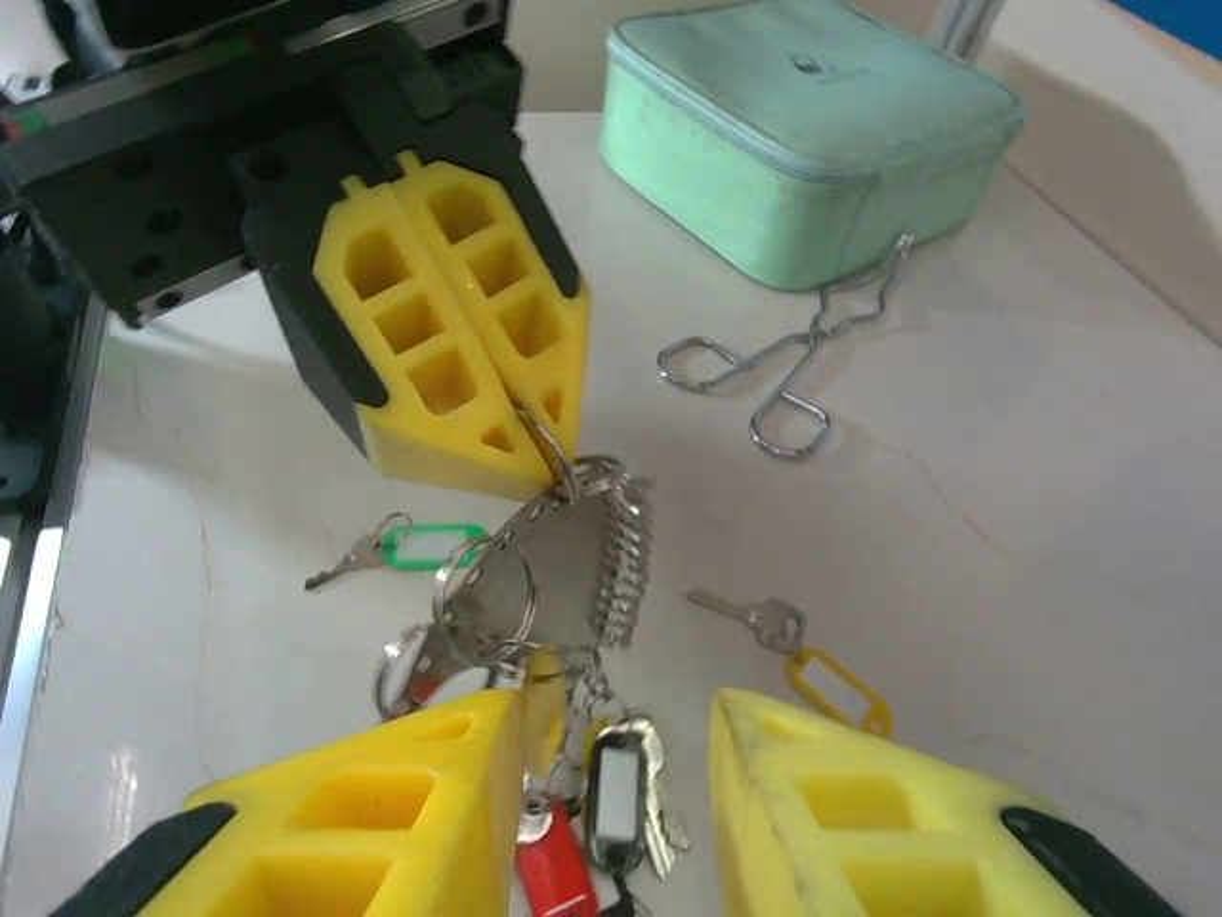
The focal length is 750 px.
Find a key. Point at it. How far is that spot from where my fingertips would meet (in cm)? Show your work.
Where the fingertips would meet: pixel (618, 727), depth: about 9.4 cm
Key: pixel (778, 625), depth: about 33.1 cm
Forward = object depth - fingertip depth = 33.1 - 9.4 = 23.7 cm
Right of the fingertips: about 7.4 cm
Down from the fingertips: about 4.0 cm
Total distance = sqrt(forward^2 + right^2 + down^2) = sqrt(23.7^2 + 7.4^2 + 4.0^2) = 25.1 cm
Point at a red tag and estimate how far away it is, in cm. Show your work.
Position in the image: (554, 870)
Opposite edges: (522, 879), (582, 859)
Size in the image = sqrt((582 - 522)^2 + (879 - 859)^2) = 63 px
True size: about 2.1 cm
Distance from the camera = focal length * true size / size in the image = 750 * 2.1 / 63 = 25.0 cm
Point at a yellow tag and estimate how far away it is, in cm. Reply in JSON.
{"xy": [821, 679], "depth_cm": 31.5}
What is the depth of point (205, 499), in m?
0.335
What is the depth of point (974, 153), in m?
0.513
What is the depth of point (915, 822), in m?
0.068
